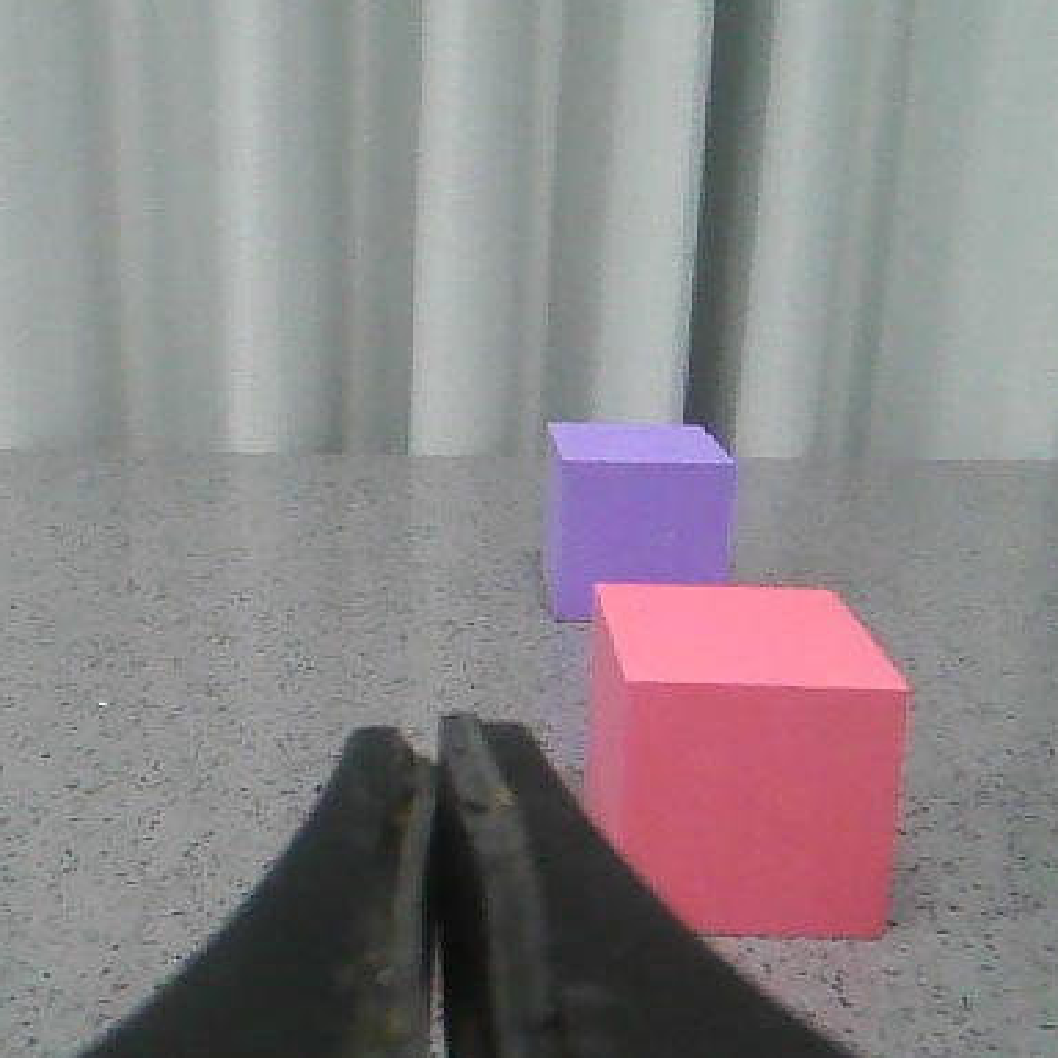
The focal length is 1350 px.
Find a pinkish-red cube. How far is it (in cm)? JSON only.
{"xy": [745, 703], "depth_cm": 29.0}
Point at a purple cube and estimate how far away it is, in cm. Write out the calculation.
Position in the image: (640, 497)
Edges: (547, 520), (732, 524)
Apparent size = sqrt((732 - 547)^2 + (524 - 520)^2) = 185 px
Actual size: about 6.4 cm
Depth = focal length * actual size / apparent size = 1350 * 6.4 / 185 = 46.7 cm
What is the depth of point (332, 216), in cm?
69.3
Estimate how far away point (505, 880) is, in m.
0.085
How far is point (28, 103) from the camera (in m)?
0.661
